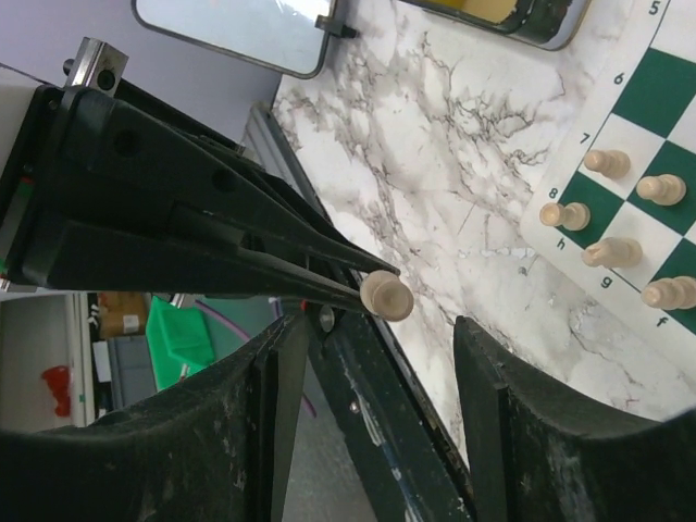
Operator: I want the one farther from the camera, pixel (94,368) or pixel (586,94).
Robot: pixel (94,368)
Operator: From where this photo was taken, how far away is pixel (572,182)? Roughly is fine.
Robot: 28 centimetres
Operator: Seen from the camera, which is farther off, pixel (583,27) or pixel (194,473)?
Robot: pixel (583,27)
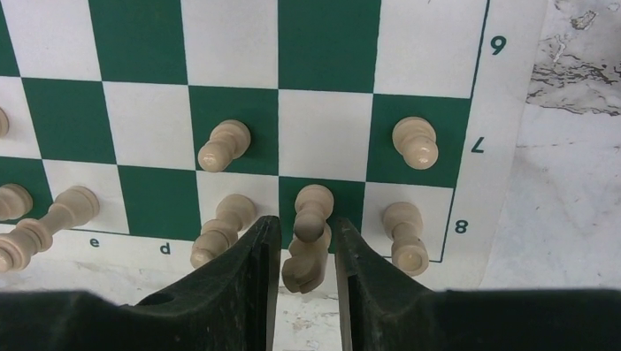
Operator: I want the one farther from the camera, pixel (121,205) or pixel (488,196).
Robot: pixel (121,205)
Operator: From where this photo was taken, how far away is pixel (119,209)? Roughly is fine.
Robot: 18 centimetres
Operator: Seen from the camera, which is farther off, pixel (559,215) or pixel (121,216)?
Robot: pixel (121,216)
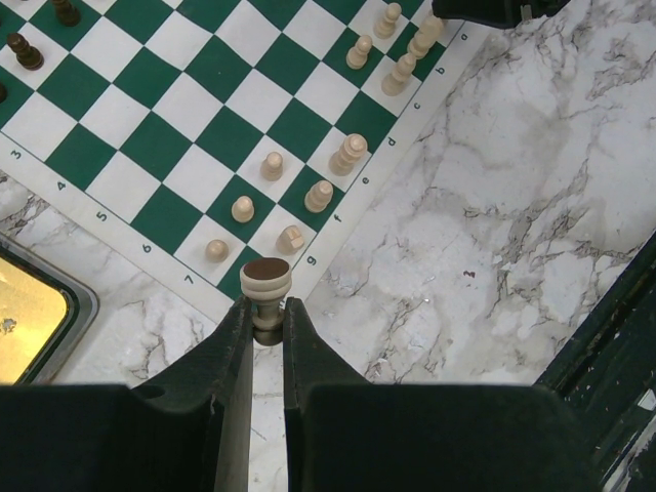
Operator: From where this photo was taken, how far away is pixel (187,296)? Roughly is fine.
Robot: 30 centimetres
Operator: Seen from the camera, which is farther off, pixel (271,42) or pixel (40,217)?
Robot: pixel (271,42)
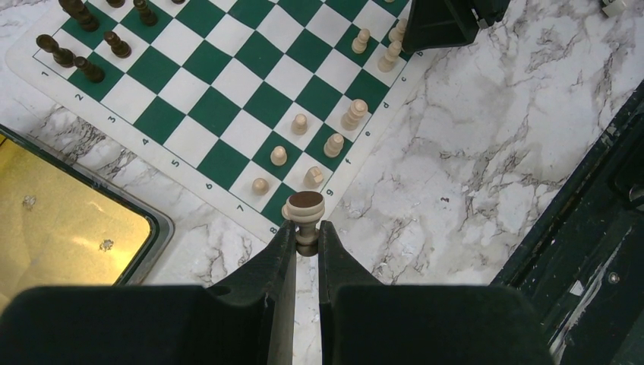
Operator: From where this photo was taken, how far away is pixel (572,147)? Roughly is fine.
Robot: 37 centimetres
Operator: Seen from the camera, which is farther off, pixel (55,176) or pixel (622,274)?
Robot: pixel (622,274)
